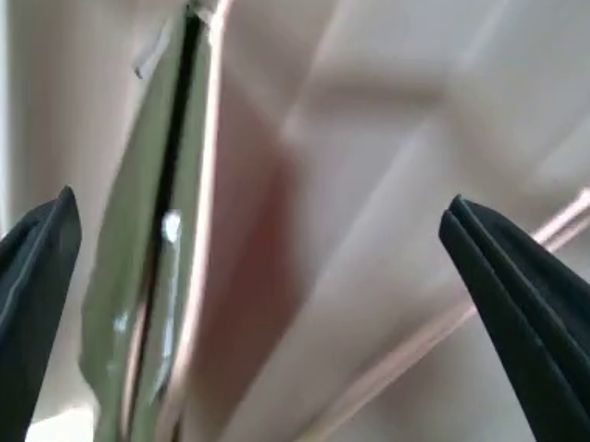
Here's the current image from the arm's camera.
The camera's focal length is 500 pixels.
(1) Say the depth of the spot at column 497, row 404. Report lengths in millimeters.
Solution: 524 millimeters
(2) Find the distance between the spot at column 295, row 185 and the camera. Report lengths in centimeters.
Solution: 43.1 centimeters
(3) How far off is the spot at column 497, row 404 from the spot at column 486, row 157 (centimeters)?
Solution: 28.5 centimeters
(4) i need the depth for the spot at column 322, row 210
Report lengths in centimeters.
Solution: 43.7 centimeters
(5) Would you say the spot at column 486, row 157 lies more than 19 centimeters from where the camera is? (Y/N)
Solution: Y
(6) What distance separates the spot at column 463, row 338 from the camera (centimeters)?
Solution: 48.0 centimeters
